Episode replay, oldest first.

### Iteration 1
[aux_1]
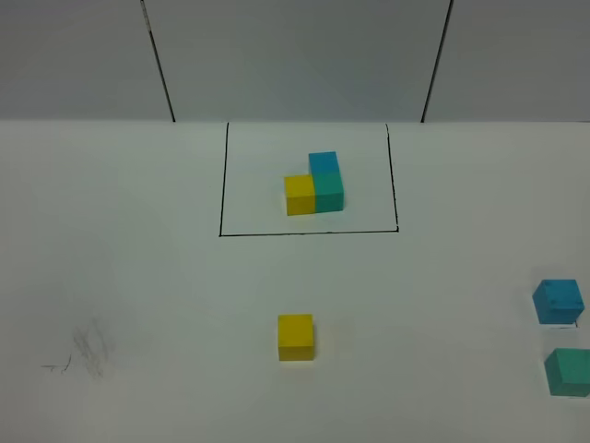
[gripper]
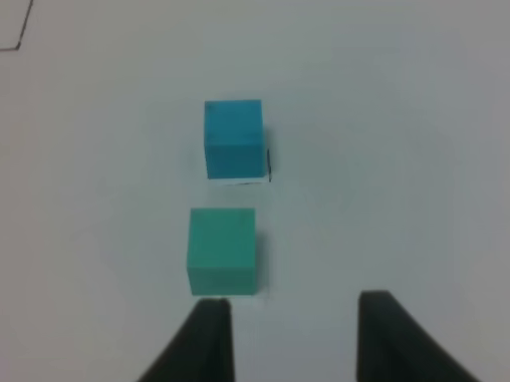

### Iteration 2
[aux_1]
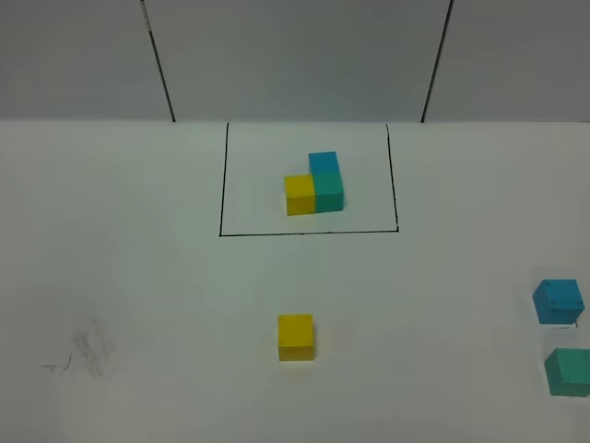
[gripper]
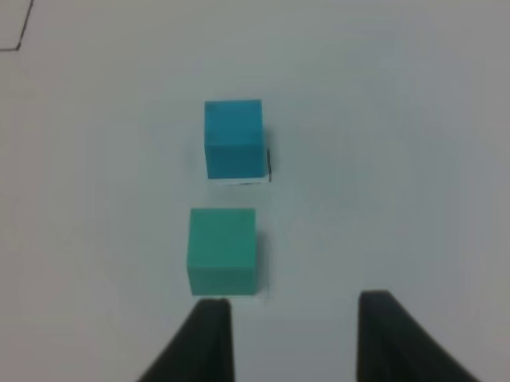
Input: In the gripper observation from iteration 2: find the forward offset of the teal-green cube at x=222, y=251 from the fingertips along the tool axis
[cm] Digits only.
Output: 21.6
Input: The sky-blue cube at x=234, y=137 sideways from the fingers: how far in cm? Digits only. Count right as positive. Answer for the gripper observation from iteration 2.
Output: -1.7
